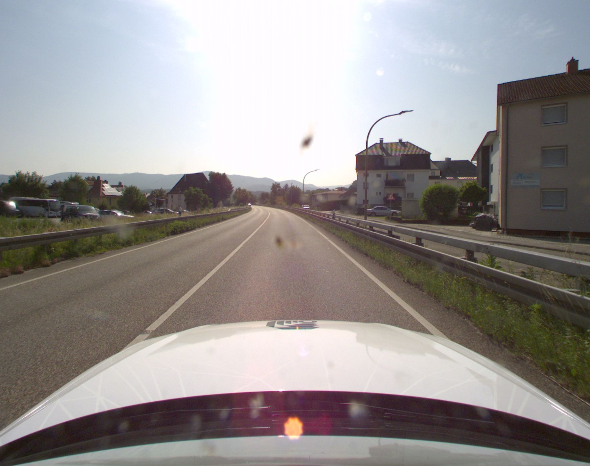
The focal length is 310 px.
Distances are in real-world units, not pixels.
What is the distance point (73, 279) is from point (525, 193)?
24.1m

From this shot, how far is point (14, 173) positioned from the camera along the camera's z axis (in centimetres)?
5237

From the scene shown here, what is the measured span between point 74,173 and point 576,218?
72.8 meters

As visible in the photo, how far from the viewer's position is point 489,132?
36.6 metres

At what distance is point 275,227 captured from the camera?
67.4ft

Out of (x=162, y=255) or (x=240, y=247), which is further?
(x=240, y=247)

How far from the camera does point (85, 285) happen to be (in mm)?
6176

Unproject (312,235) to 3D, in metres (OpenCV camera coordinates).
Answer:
(0.85, 0.07, 15.71)

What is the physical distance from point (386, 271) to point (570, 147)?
19647mm

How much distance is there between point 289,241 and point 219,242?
288cm

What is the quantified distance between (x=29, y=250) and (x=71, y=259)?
3.40ft

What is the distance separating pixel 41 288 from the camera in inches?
237

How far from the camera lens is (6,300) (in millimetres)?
5278

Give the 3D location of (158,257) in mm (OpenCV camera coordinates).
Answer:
(-4136, 722, 9385)

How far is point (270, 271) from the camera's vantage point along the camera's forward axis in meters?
7.35

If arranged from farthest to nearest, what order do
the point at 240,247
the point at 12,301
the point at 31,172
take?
1. the point at 31,172
2. the point at 240,247
3. the point at 12,301

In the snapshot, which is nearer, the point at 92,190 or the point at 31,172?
the point at 31,172

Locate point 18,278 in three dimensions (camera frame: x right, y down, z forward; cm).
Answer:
(-618, 100, 691)

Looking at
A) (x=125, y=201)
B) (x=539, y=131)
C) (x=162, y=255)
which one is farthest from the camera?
(x=125, y=201)

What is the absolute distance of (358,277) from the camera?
6.58 m

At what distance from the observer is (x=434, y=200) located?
32.6 metres

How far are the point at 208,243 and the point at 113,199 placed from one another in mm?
73667

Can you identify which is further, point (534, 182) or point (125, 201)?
point (125, 201)
